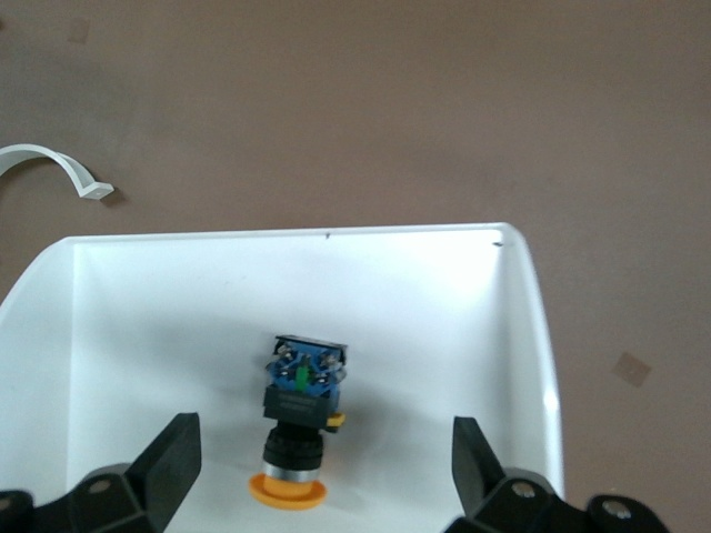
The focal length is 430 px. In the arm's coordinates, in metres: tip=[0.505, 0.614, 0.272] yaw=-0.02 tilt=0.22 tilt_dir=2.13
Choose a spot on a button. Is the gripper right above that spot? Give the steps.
Button: at (298, 420)
Where the gripper would land: (353, 387)
Error right in the image ~ -0.023 m
Error up in the image ~ -0.010 m
Image right, in the arm's axes = (cos(yaw), sin(yaw)) = (cos(-0.02), sin(-0.02)) = (1.000, -0.020)
Image up, in the arm's axes = (-sin(yaw), cos(yaw)) = (0.020, 1.000)
Move = error right * image right + error up * image up = -0.023 * (1.000, -0.020) + (-0.010) * (0.020, 1.000) = (-0.023, -0.010) m
New position = tip + move = (0.505, 0.614) + (-0.023, -0.010) = (0.482, 0.604) m
Length of the move = sqrt((-0.023)**2 + (-0.010)**2) = 0.025 m
Lined up (within 0.02 m)? 0.025 >= 0.02, so no
